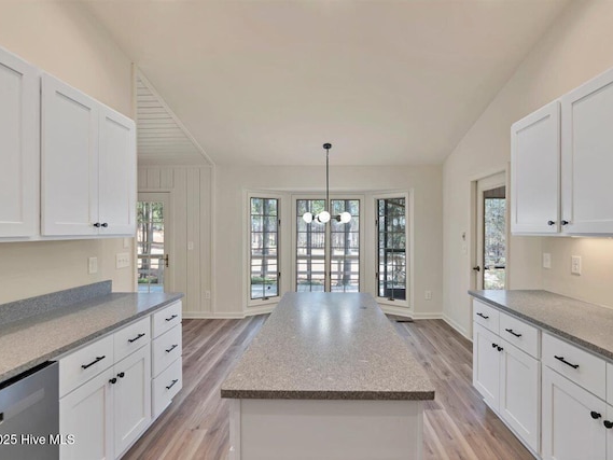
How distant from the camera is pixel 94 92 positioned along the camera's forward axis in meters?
2.45

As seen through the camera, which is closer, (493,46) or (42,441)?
(42,441)

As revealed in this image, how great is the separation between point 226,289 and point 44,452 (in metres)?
3.60

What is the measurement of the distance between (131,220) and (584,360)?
9.51ft

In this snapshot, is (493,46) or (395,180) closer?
(493,46)

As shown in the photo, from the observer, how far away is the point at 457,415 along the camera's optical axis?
7.57 feet

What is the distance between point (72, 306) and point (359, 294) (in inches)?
79.1

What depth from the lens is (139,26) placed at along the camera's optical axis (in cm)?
258

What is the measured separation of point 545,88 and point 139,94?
153 inches

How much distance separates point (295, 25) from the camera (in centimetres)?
254

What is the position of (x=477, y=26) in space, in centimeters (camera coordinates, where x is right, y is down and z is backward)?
(140, -166, -246)

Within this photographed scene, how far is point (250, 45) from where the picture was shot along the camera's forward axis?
2740 mm

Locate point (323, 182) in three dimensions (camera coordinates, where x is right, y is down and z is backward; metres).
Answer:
(0.28, -0.75, -4.89)

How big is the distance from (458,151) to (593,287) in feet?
8.37

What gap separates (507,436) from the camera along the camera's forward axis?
6.73 feet

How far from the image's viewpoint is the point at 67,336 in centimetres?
153

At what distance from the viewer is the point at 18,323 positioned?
68.7 inches

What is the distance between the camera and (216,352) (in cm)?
358

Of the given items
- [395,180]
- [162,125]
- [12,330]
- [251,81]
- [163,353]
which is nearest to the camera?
[12,330]

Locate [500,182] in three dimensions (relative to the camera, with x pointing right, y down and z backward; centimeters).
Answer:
(207, -50, -320)

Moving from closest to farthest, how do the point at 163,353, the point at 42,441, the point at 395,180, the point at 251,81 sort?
the point at 42,441
the point at 163,353
the point at 251,81
the point at 395,180

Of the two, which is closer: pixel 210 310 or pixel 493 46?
pixel 493 46

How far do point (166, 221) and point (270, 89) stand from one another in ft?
9.12
